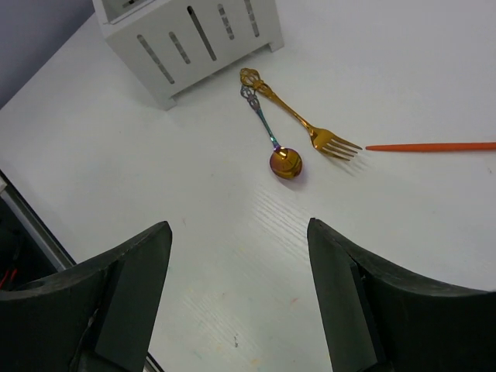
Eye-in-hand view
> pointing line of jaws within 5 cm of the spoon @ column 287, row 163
No.
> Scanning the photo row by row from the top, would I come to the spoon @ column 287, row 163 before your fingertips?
Yes.
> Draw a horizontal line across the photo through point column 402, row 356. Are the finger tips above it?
Yes.
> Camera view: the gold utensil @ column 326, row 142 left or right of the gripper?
Right.
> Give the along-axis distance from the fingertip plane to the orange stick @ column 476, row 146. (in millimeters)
140 mm.
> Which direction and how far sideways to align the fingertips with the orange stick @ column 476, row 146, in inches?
Right 9.0 in.
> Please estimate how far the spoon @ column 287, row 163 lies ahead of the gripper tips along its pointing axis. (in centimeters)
15.0 cm.
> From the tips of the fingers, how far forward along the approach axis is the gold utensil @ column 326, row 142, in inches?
7.0 in.
